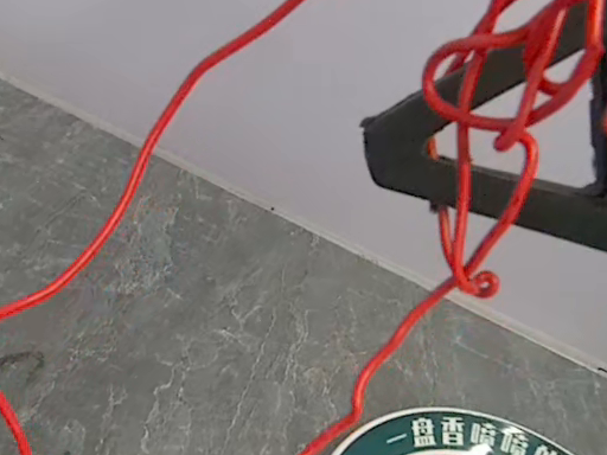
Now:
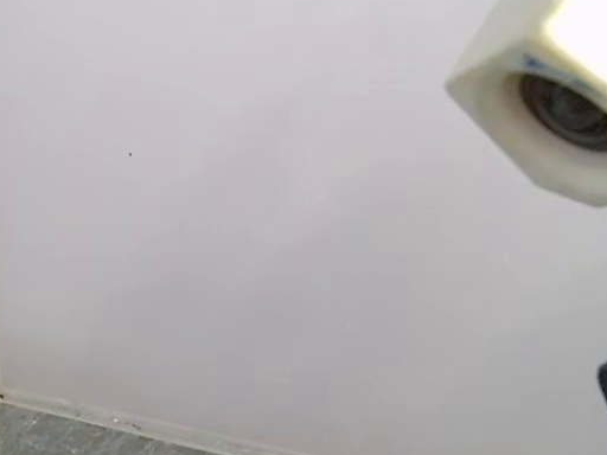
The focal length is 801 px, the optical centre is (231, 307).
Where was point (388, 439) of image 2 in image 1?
[306, 179]
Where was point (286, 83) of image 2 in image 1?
out of view
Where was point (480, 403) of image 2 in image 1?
hidden
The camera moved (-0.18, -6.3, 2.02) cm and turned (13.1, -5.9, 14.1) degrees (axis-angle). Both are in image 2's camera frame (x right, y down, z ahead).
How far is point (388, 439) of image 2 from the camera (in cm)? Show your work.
In image 1: (306, 179)
Lens distortion: small, but non-square pixels can throw off triangulation
Depth: about 59.8 cm
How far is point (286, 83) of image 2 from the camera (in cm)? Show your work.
In image 1: out of view, so can't triangulate
Depth: about 52.3 cm
